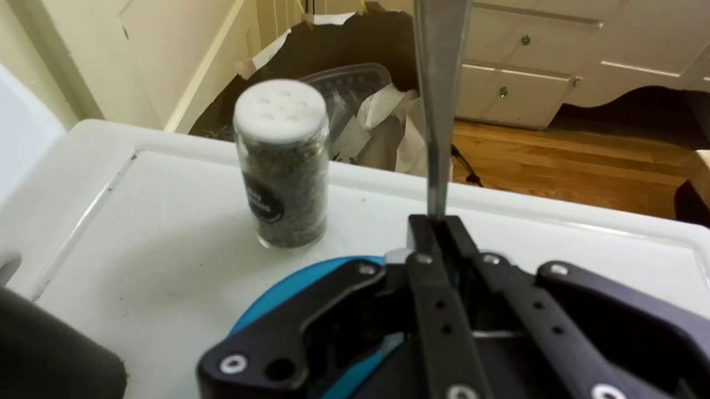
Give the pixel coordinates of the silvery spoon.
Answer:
(441, 88)

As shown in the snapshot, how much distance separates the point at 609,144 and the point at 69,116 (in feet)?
6.241

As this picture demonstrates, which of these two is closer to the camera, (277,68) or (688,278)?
(688,278)

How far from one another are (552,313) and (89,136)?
30.1 cm

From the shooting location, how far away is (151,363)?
0.195m

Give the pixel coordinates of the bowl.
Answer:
[294, 283]

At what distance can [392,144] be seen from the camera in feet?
1.642

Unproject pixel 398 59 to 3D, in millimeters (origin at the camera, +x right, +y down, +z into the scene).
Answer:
(53, -184, 529)

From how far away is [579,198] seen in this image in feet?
5.059

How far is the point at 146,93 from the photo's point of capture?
0.504 m

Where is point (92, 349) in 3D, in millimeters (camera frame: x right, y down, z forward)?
(-110, 62, 170)

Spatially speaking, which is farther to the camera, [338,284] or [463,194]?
[463,194]

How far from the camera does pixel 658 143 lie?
1.749 m

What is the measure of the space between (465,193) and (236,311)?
16.1cm

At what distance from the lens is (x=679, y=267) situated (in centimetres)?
24.9

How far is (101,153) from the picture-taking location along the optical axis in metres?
0.270

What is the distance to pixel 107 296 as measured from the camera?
214 mm

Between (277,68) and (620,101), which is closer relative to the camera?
(277,68)

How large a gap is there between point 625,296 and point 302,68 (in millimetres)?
495
